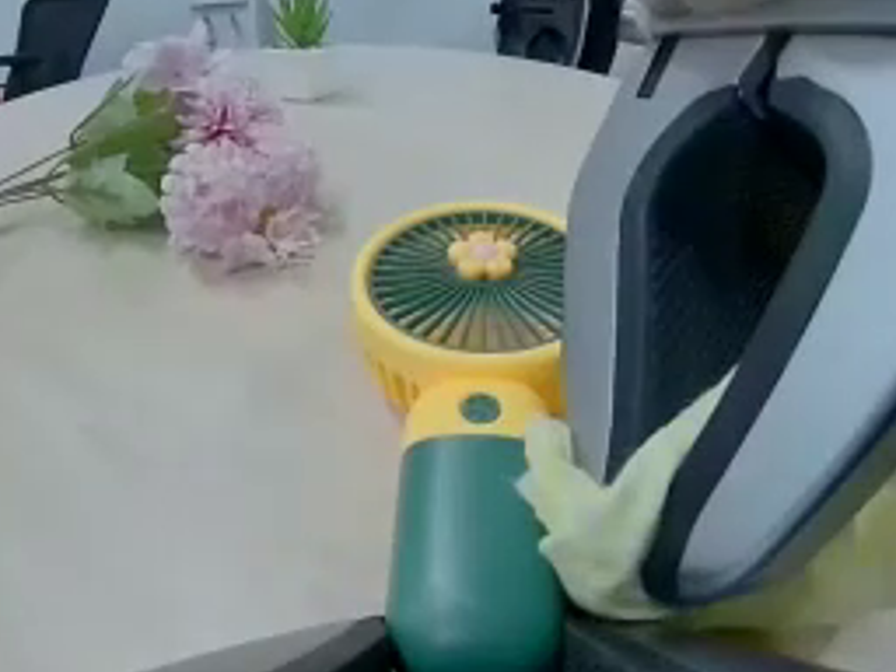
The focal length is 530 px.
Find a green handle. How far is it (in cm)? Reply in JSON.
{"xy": [474, 617], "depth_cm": 8.1}
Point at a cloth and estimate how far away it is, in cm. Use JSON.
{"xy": [596, 523], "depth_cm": 10.2}
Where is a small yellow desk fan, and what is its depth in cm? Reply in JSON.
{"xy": [456, 292], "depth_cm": 13.2}
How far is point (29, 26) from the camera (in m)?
1.50
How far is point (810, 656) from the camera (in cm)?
11.2
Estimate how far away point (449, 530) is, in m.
0.09
